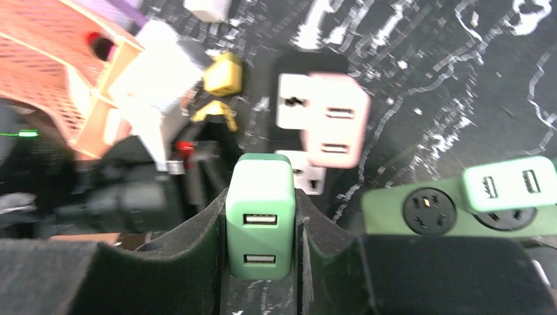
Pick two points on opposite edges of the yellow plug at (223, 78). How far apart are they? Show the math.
Physical size ~ 5.1 cm
Edges: (223, 53), (223, 95)
Size in the image = 95 - 53 = 42 px
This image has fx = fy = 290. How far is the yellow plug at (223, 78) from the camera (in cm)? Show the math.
Distance = focal length * physical size / size in the image = 290 * 5.1 / 42 = 35.2 cm
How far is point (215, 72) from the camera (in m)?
0.354
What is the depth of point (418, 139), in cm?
24.8
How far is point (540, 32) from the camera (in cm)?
21.6
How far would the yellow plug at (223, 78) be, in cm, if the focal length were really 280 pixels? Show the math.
Distance = focal length * physical size / size in the image = 280 * 5.1 / 42 = 34.0 cm
